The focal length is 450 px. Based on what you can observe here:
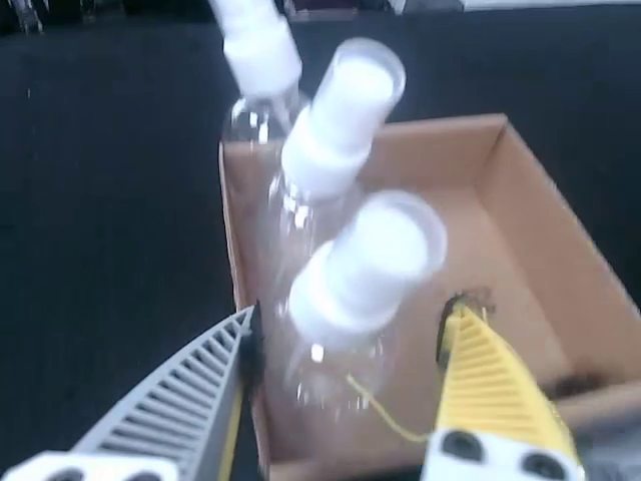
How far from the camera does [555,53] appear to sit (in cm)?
42.0

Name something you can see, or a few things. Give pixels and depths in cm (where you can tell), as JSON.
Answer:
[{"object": "clear white-capped bottle", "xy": [331, 372]}, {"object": "cardboard box", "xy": [521, 200], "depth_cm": 27.9}]

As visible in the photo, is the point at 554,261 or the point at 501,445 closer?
the point at 501,445

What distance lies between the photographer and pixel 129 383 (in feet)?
0.73

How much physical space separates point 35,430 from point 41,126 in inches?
9.16

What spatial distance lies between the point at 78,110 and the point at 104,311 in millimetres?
191

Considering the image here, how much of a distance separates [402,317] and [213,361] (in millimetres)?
170

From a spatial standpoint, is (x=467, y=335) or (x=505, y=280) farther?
(x=505, y=280)

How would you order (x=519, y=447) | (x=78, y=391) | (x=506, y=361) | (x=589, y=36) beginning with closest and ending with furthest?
(x=519, y=447) < (x=506, y=361) < (x=78, y=391) < (x=589, y=36)

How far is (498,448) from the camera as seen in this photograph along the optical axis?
0.08 metres

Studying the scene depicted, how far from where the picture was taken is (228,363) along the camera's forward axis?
0.10 m

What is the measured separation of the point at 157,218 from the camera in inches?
11.25

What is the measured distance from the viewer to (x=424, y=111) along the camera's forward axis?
0.36 metres

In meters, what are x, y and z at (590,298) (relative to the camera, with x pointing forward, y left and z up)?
(0.235, -0.141, -0.030)

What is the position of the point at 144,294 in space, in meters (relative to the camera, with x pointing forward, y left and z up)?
(0.252, 0.097, -0.030)

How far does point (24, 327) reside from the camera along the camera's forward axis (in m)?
0.24

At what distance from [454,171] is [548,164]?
75 mm

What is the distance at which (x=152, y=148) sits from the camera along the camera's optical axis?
32.6 cm
